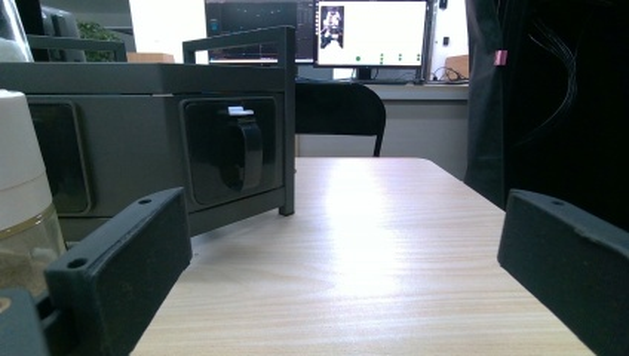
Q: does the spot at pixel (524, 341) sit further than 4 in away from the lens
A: yep
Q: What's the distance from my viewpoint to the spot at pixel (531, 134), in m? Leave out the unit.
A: 1.210
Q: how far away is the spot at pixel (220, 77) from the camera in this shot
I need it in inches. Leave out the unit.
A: 7.7
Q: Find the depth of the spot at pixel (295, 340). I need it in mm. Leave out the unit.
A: 136
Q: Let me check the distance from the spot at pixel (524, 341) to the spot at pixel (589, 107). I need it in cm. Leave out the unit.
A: 133.2
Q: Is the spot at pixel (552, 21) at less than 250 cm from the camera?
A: yep
